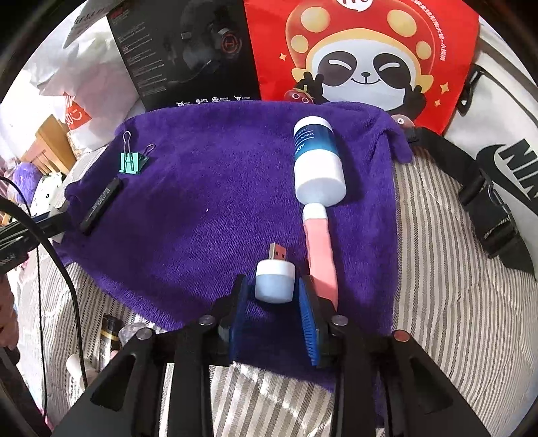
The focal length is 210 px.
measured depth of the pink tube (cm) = 12.4
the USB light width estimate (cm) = 2.2
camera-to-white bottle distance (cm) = 13.1
